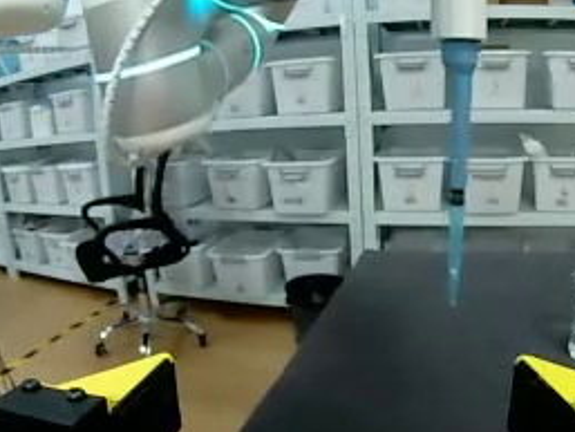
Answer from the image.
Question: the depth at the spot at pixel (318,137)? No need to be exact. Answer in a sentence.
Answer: The spot at pixel (318,137) lies at roughly 8 ft from the camera.

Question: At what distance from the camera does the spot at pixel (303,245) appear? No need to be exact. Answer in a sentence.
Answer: The range from the camera to the spot at pixel (303,245) is 7 ft.

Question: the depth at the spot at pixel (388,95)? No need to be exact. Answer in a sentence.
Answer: The camera sees the spot at pixel (388,95) at a depth of 6 ft.

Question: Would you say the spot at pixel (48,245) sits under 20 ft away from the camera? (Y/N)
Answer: Y

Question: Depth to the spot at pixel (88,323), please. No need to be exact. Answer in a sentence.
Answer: Seen from the camera, the spot at pixel (88,323) lies at a depth of 8 ft.

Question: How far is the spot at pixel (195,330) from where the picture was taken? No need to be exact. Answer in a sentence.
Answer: Measured from the camera, the spot at pixel (195,330) is 7 ft away.

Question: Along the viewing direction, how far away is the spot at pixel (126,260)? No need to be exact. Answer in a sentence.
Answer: The estimated depth of the spot at pixel (126,260) from the camera is 6 ft.

